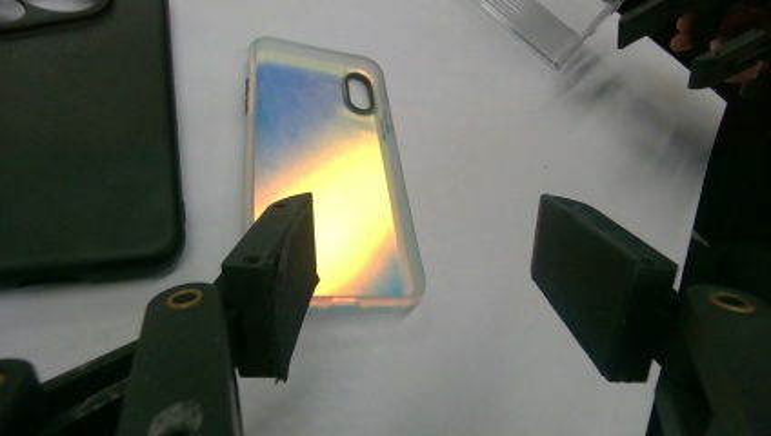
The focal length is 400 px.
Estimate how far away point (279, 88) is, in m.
0.206
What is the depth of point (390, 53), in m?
0.260
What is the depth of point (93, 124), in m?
0.148
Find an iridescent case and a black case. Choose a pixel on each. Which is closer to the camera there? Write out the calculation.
Iridescent case: at (322, 151), depth ≈ 19.7 cm
Black case: at (91, 213), depth ≈ 13.3 cm
Comparison: 13.3 < 19.7
Closer to the camera: black case
